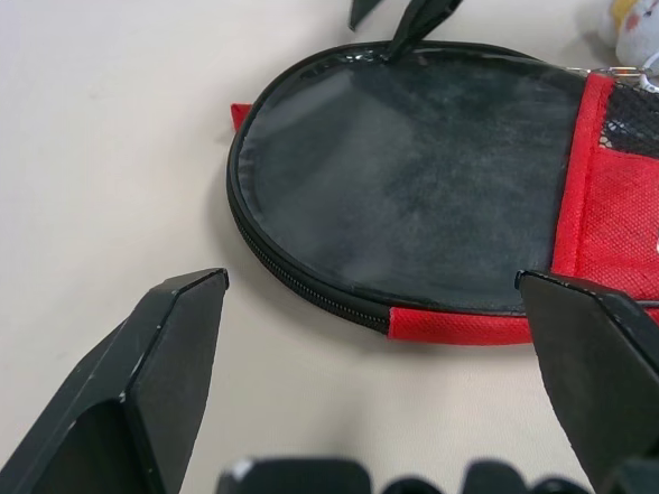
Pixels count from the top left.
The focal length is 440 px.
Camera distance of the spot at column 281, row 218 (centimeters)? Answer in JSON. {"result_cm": 19.1}
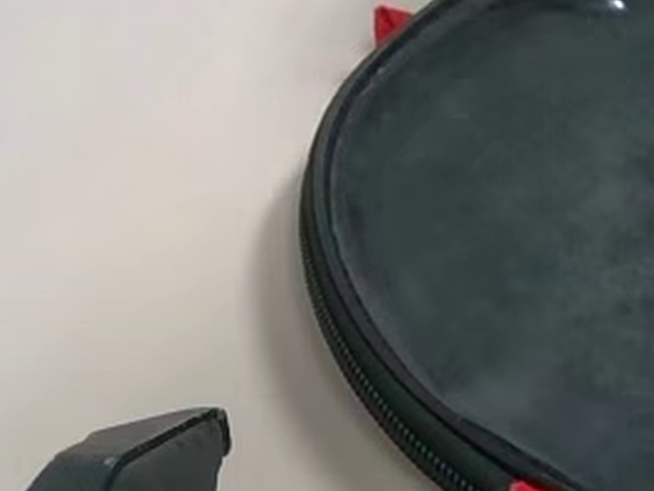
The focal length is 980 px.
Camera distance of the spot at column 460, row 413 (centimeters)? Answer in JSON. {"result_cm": 16.9}
